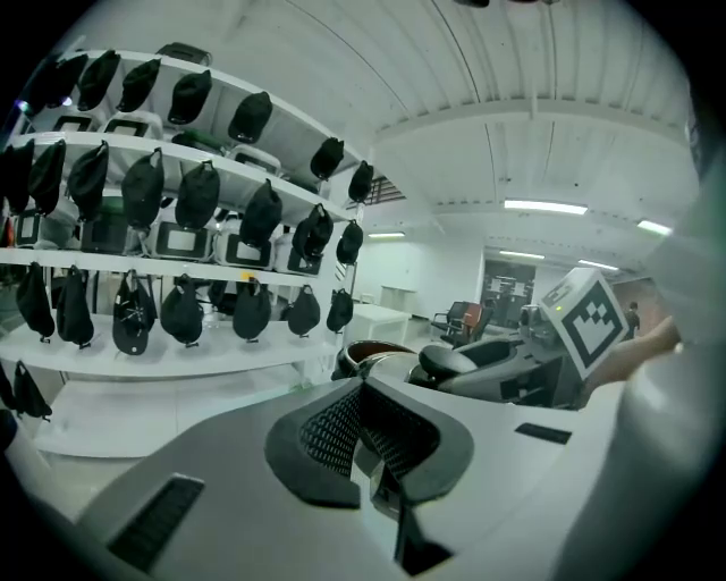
How much farther into the scene does point (420, 289) lie than point (437, 159) (centimetres)? Round it. Write numbers in words.
=> two hundred thirty-two centimetres
Estimate the camera's range to point (393, 330). Answer in centimetres. Round it. Write numbers in words.
=> two hundred six centimetres
is point (422, 205) closer than 600 centimetres to the camera
=> yes
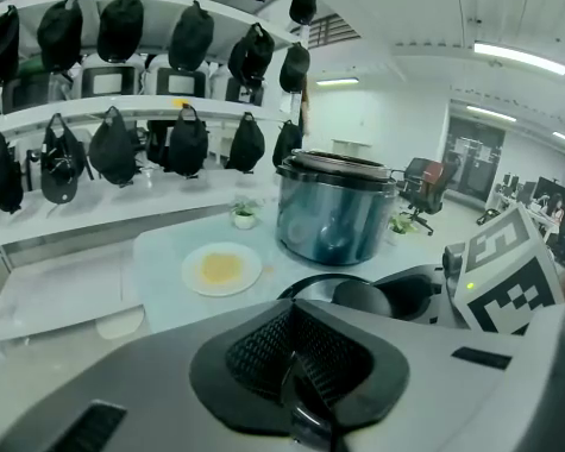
How much farther into the scene does point (388, 85) lie than point (276, 61) (centimetres)? Round it. Write numbers in words.
=> two hundred three centimetres
Estimate the camera's range to point (359, 250). Answer in centimetres. Round it. Write numbers in words.
=> thirty-four centimetres
is point (187, 249) closer than 70 centimetres to the camera
=> yes
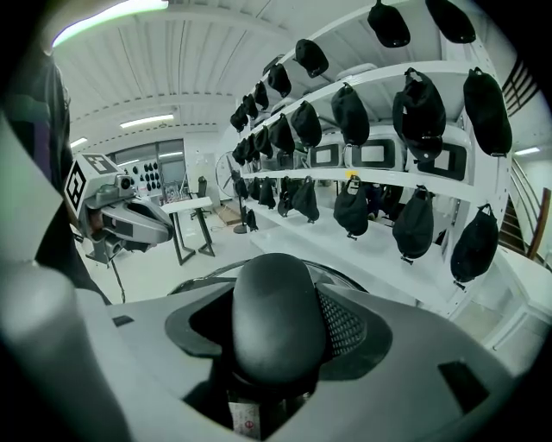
How much farther into the scene does point (253, 231) lie than point (204, 234) (centimetres)? Round it. Write numbers in words.
=> thirty-three centimetres
Estimate the camera's range to point (198, 239). Answer in centimetres. Round it. Write numbers in words.
=> two hundred nineteen centimetres
is point (159, 193) closer than 100 centimetres to the camera
=> no
